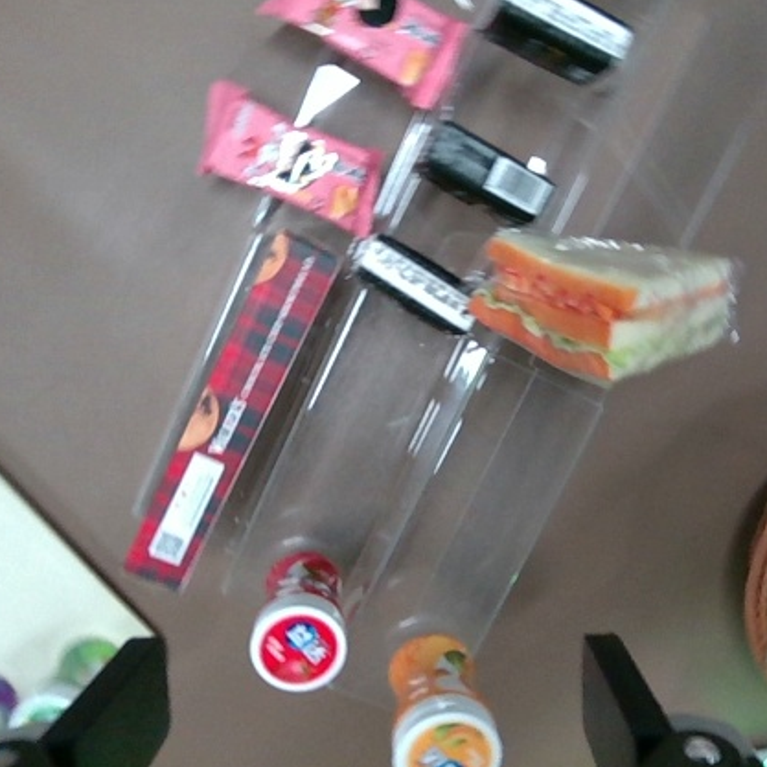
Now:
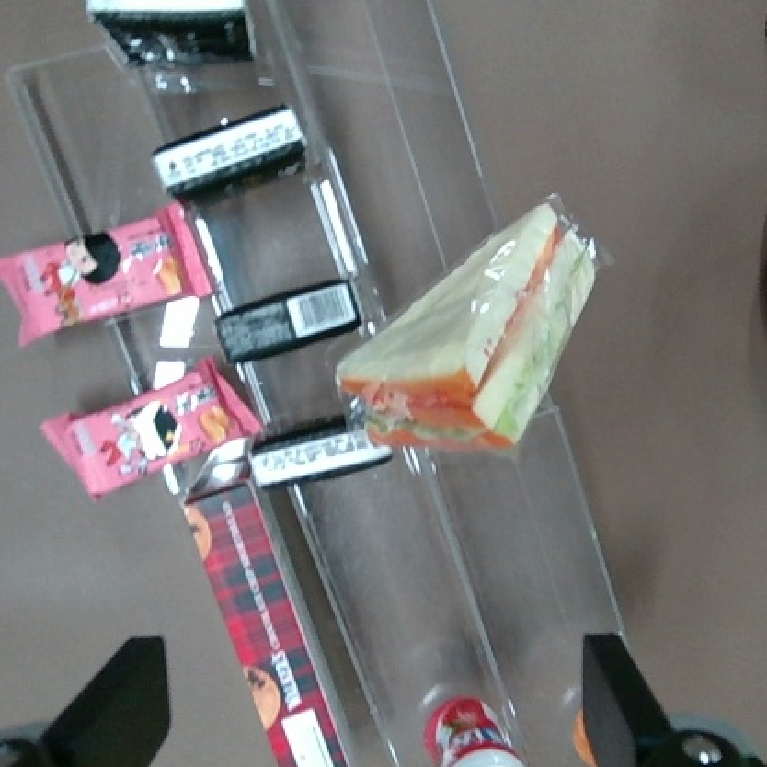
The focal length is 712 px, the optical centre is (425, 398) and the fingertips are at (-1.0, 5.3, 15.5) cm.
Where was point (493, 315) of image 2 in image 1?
[671, 283]
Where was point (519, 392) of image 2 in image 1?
[639, 349]
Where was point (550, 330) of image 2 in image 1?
[678, 338]
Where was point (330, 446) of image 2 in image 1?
[432, 285]
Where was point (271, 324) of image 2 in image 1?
[475, 161]
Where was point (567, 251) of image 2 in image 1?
[720, 304]
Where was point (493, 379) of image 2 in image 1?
[635, 323]
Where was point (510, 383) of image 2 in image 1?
[640, 337]
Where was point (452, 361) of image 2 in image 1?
[627, 281]
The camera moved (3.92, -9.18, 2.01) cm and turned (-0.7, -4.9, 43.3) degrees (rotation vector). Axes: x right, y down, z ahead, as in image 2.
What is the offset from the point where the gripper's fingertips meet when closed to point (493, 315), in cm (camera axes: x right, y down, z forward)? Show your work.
In image 1: (671, 283)
Lens distortion: small
Corrected for the turn = (671, 283) rotated by (0.7, 4.9, -43.3) degrees = (581, 108)
Shift in y = 108 - 315 = -207 px
Pixels from centre = 108 - 398 = -290 px
Depth = (focal length * move down - pixels from centre * move ahead) / shift = (712 * (-9.18) - (-290) * 2.01) / (-207) = (-6536.16 - (-582.9)) / (-207) = -5953.26 / (-207) = 28.8 cm
Right of the camera = (x - centre x) * depth / focal length = (493 - 425) * 28.8 / 712 = 2.8 cm
Down from the camera = (y - centre y) * depth / focal length = (315 - 398) * 28.8 / 712 = -3.4 cm
Offset = (right, down, depth) - fingertips = (2.8, -3.4, 28.8) - (-1.0, 5.3, 15.5) = (3.8, -8.7, 13.3) cm
Between the fingers? no
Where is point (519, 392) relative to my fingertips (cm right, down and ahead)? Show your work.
In image 1: (639, 349)
Lens distortion: small
Corrected for the turn = (639, 349) rotated by (0.7, 4.9, -43.3) degrees = (603, 180)
Shift in y = 180 - 392 = -212 px
Pixels from centre = 180 - 398 = -218 px
Depth = (focal length * move down - pixels from centre * move ahead) / shift = (712 * (-9.18) - (-218) * 2.01) / (-212) = (-6536.16 - (-438.18)) / (-212) = -6097.98 / (-212) = 28.8 cm
Right of the camera = (x - centre x) * depth / focal length = (519 - 425) * 28.8 / 712 = 3.8 cm
Down from the camera = (y - centre y) * depth / focal length = (392 - 398) * 28.8 / 712 = -0.2 cm
Offset = (right, down, depth) - fingertips = (3.8, -0.2, 28.8) - (-1.0, 5.3, 15.5) = (4.8, -5.5, 13.3) cm
Between the fingers? no
